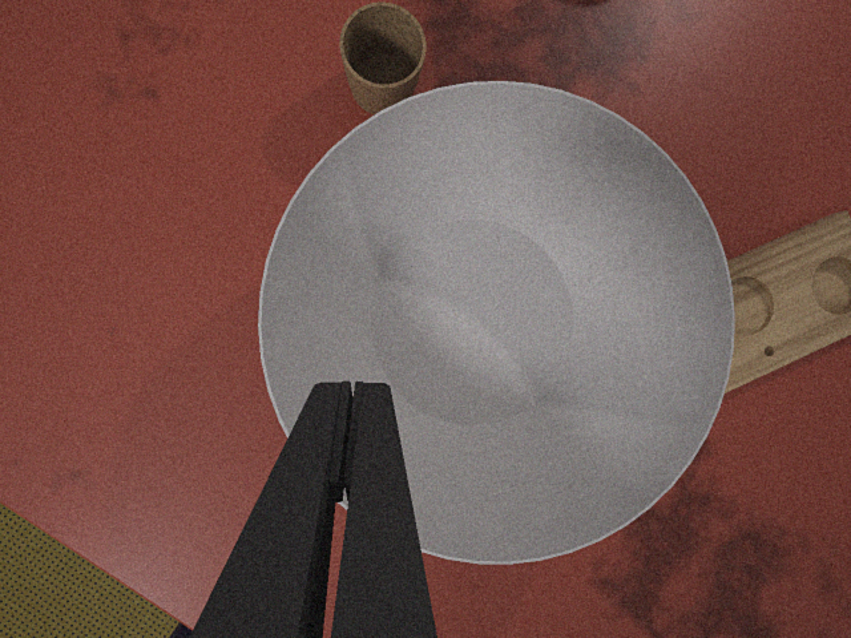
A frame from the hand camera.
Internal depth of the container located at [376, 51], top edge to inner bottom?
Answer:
36 mm.
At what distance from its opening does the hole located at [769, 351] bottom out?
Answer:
3 mm.
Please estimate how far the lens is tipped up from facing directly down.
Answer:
5 deg.
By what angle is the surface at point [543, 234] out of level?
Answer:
47 deg.
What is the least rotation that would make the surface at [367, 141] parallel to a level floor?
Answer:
76 deg.
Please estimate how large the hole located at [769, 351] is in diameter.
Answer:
5 mm.
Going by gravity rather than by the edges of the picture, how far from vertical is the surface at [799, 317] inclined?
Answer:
90 deg.
